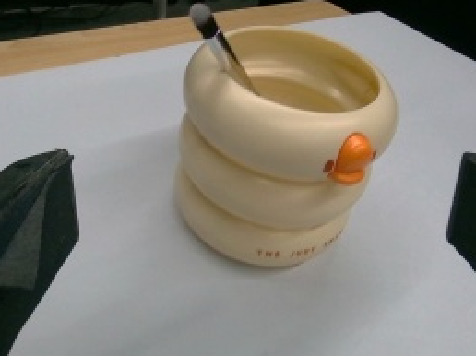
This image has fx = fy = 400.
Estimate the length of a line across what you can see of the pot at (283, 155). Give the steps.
Actual span: about 12.5 cm
Edge pixels: (277, 266), (296, 30)
Span in the image = sqrt((296 - 277)^2 + (266 - 30)^2) = 237 px
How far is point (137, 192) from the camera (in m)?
0.245
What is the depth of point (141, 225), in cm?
22.7
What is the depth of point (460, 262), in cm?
24.0
